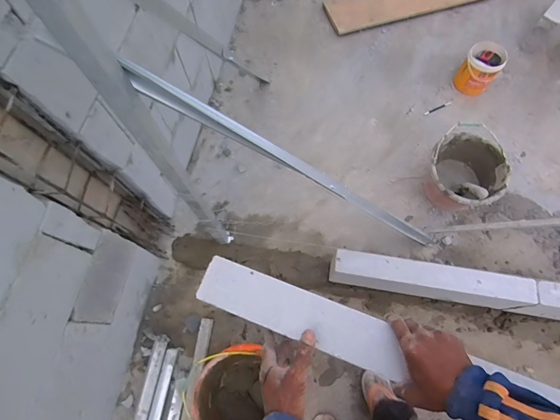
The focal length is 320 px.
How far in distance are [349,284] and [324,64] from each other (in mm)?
1110

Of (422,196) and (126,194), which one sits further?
(422,196)

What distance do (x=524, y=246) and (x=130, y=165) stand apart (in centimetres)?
148.0

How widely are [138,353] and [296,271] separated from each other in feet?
2.101

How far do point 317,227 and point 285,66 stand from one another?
2.895 feet

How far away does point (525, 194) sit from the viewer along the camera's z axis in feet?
4.551

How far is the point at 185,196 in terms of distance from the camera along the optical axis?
0.822 meters

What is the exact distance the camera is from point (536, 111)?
1.518 meters

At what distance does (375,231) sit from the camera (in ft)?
4.244

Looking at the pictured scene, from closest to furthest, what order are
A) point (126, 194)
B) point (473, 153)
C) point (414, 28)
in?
point (126, 194), point (473, 153), point (414, 28)

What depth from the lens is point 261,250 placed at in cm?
127.7

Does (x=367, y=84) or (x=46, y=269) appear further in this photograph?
(x=367, y=84)

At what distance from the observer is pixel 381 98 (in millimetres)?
1564

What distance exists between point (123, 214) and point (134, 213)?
0.044m

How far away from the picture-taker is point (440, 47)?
1.727m

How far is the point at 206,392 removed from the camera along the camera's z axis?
965 mm

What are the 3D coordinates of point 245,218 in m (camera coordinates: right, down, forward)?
(-0.143, 0.035, 1.345)

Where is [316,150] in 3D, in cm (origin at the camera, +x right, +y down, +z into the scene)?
(16.4, -26.7, 144.3)

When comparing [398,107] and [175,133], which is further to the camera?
[398,107]

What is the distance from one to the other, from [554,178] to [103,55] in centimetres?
172.9

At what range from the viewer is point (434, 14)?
5.969 ft

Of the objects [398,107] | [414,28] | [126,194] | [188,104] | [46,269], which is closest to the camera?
[188,104]

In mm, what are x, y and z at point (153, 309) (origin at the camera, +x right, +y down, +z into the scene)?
(-476, 376, 1208)
